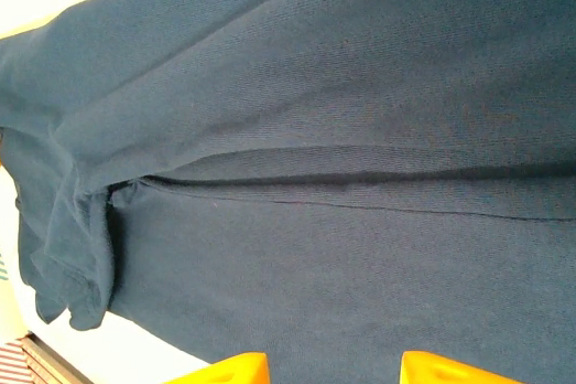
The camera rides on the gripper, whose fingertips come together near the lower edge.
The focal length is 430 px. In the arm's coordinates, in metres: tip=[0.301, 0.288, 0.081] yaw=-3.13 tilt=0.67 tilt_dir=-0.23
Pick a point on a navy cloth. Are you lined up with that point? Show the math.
Navy cloth: pixel (333, 159)
Going straight down, the gripper lands at: (456, 266)
Gap right in the image: about -0.051 m
Gap up in the image: about 0.031 m
Image right, in the arm's axes = (cos(yaw), sin(yaw)) = (cos(-3.13), sin(-3.13)) = (-1.000, -0.012)
Image up, in the arm's axes = (-sin(yaw), cos(yaw)) = (0.012, -1.000)
Move = gap right * image right + gap up * image up = -0.051 * (-1.000, -0.012) + 0.031 * (0.012, -1.000) = (0.051, -0.030) m
New position = tip + move = (0.301, 0.288) + (0.051, -0.030) = (0.352, 0.258) m
Length of the move = sqrt(0.051^2 + (-0.030)^2) = 0.059 m
Lined up (within 0.02 m)? 0.059 >= 0.02, so no
